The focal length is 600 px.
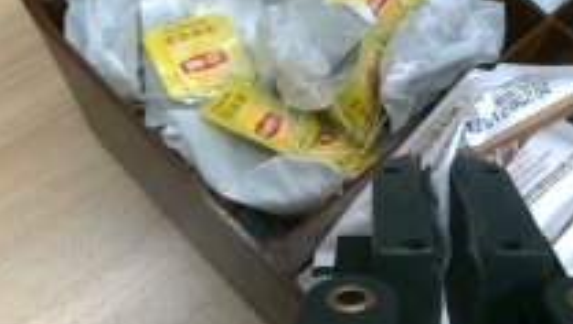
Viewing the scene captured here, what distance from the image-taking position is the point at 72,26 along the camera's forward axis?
0.19m

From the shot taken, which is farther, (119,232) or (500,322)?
(119,232)

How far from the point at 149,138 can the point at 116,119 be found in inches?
0.78

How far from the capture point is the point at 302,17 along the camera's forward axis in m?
0.18

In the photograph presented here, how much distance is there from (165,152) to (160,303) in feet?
0.21

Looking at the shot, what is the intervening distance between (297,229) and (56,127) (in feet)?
0.37

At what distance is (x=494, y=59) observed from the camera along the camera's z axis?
0.19 meters

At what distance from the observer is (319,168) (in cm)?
15.3

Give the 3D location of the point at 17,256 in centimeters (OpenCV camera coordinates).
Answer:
(-8.3, 3.0, 19.9)

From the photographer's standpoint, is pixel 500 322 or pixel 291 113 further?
pixel 291 113

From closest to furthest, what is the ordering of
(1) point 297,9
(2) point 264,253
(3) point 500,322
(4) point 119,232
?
(3) point 500,322
(2) point 264,253
(1) point 297,9
(4) point 119,232

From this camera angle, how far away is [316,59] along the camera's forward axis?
0.17m

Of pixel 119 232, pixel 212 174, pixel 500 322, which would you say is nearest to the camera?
pixel 500 322

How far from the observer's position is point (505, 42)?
0.20 metres

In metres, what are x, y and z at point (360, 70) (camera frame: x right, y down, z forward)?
(0.023, -0.027, 0.178)

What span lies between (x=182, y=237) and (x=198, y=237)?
0.082ft

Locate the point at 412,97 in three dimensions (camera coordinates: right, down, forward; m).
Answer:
(0.040, -0.020, 0.183)

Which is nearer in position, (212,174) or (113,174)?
(212,174)

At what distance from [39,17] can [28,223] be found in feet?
0.23

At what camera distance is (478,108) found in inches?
5.53

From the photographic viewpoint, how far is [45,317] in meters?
0.19

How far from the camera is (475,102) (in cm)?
14.2

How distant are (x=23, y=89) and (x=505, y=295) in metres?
0.20
